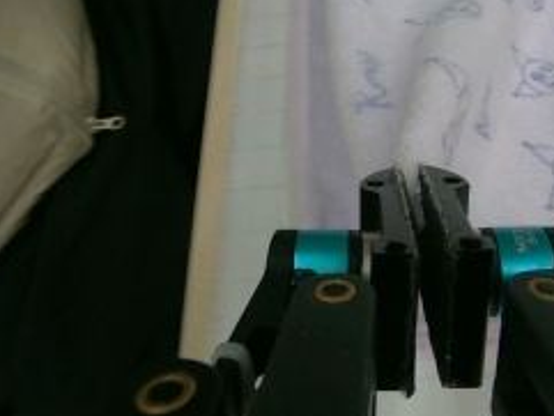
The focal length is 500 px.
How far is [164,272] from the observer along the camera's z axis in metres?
0.327

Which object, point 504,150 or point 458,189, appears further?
point 504,150

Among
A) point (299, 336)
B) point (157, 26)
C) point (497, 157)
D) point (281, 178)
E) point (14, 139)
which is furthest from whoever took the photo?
point (157, 26)

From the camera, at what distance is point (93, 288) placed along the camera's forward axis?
1.069ft

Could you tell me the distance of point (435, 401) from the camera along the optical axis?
0.548 ft

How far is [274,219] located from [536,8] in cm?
15.4

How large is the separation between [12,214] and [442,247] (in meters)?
0.343

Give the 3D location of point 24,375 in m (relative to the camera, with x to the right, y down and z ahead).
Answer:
(-0.145, 0.098, 0.321)

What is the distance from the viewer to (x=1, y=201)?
35.8 cm

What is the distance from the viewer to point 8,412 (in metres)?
0.348

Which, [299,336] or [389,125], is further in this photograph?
[389,125]

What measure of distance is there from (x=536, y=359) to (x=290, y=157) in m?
0.168

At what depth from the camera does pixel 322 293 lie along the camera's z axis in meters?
0.074

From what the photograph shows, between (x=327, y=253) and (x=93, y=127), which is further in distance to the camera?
(x=93, y=127)

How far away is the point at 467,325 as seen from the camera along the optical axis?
0.081 meters

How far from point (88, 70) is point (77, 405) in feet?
0.781

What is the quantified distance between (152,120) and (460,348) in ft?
1.145

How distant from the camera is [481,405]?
16.3 centimetres

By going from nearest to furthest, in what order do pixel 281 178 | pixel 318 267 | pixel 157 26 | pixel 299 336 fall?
pixel 299 336 < pixel 318 267 < pixel 281 178 < pixel 157 26

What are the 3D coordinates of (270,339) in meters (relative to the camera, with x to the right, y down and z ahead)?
(-0.001, 0.020, 0.078)

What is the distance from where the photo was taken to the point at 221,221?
21.5cm

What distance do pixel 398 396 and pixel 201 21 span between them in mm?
329

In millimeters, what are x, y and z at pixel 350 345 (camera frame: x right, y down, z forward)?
(9, 17, 61)
